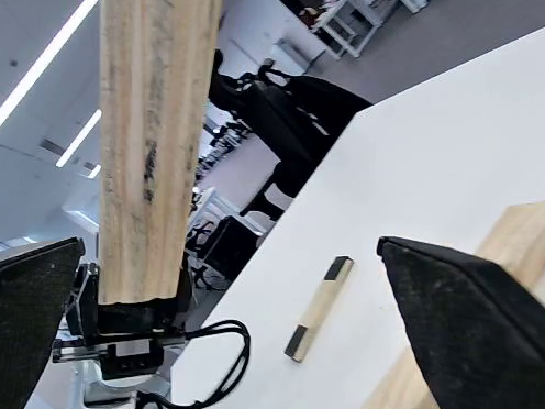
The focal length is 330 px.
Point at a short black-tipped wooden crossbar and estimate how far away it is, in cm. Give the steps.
Pixel: (318, 322)
Edges: (291, 359), (346, 256)
Size in the image = sqrt((346 - 291)^2 + (359 - 256)^2) = 117 px
True size ≈ 13.9 cm
Depth = focal length * true size / size in the image = 330 * 13.9 / 117 = 39.2 cm
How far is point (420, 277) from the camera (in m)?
0.077
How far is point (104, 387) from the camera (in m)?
0.294
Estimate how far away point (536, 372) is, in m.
0.046
